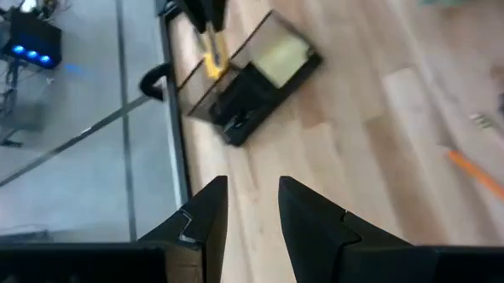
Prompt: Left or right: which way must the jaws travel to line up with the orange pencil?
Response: Right.

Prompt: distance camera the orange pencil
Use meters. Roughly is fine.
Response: About 0.31 m.

